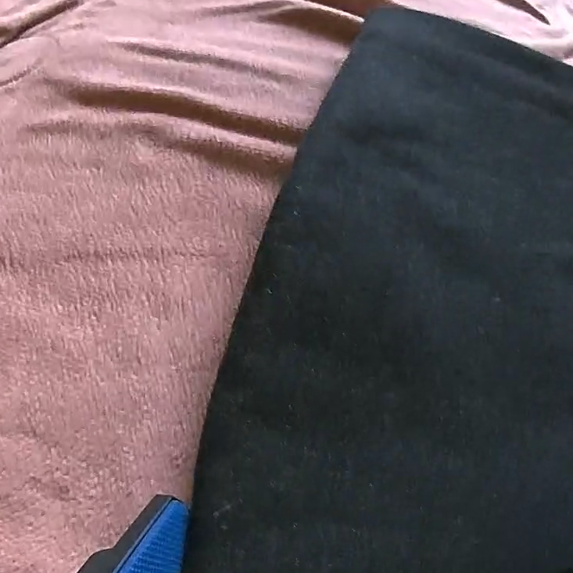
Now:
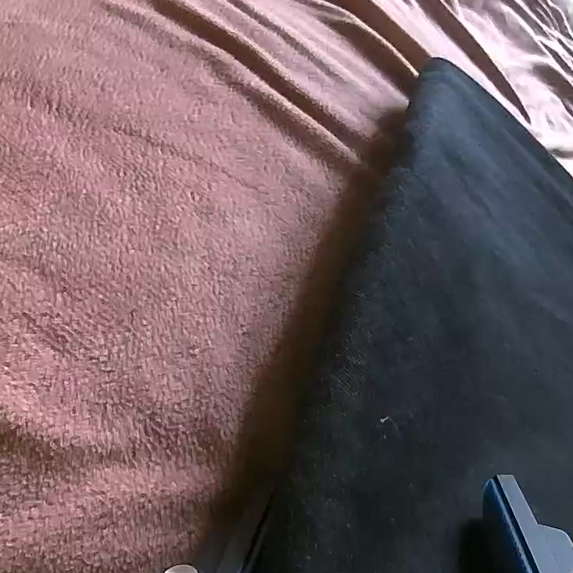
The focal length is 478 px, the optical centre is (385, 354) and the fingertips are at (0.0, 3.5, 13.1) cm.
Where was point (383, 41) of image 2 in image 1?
[334, 12]
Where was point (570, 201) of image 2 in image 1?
out of view
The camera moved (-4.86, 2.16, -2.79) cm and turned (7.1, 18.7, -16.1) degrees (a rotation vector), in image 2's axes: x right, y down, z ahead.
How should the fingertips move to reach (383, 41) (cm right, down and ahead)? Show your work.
In image 1: (334, 12)
Lens distortion: too large to triangulate
Depth by eye ~ 25.3 cm
Right of the camera ~ -0.1 cm
Down from the camera ~ -19.6 cm
From the fingertips = (right, down, depth) - fingertips = (-0.1, -19.6, 25.3) - (0.0, 3.5, 13.1) = (-0.1, -23.1, 12.2) cm
Between the fingers? no
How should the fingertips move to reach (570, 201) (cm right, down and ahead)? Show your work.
In image 1: out of view, so can't triangulate
Depth by eye ~ 26.6 cm
Right of the camera ~ 11.3 cm
Down from the camera ~ -9.4 cm
From the fingertips = (right, down, depth) - fingertips = (11.3, -9.4, 26.6) - (0.0, 3.5, 13.1) = (11.3, -12.9, 13.5) cm
Between the fingers? no
